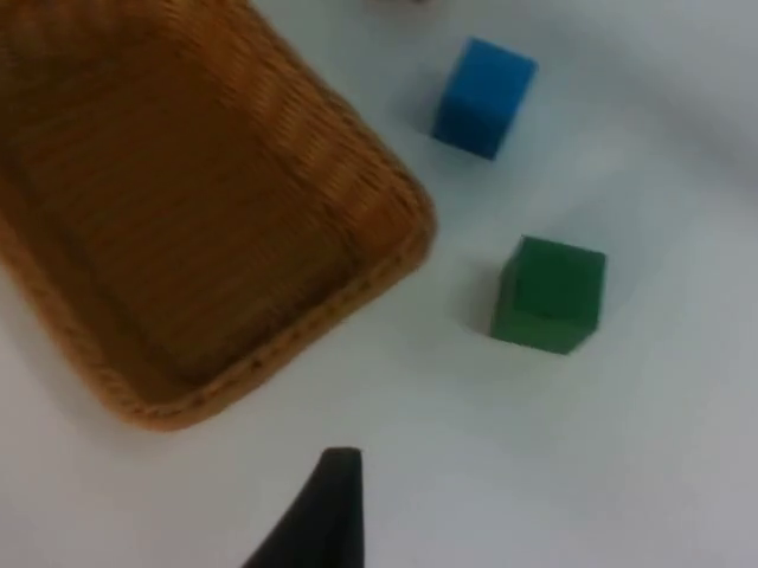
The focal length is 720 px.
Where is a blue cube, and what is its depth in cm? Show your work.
Location: (488, 85)
Edges: (460, 146), (504, 50)
Size in the image = sqrt((504 - 460)^2 + (146 - 50)^2) = 106 px
Real size ≈ 6.7 cm
Depth = focal length * real size / size in the image = 720 * 6.7 / 106 = 45.5 cm
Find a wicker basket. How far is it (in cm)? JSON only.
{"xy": [204, 210], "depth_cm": 44.3}
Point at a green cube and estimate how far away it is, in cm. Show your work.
Location: (551, 281)
Edges: (539, 348), (562, 244)
Size in the image = sqrt((562 - 539)^2 + (348 - 244)^2) = 107 px
Real size ≈ 6.3 cm
Depth = focal length * real size / size in the image = 720 * 6.3 / 107 = 42.4 cm
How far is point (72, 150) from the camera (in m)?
0.451
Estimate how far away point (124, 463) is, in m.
0.386
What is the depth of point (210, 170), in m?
0.455
